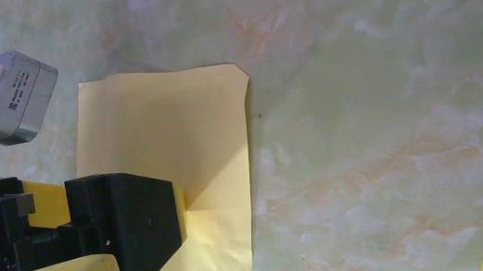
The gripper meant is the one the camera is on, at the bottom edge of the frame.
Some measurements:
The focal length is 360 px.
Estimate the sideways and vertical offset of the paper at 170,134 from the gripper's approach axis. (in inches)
left: 3.3 / down: 1.4
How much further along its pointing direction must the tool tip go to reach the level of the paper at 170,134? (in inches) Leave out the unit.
5.9
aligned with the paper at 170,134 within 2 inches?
Nope
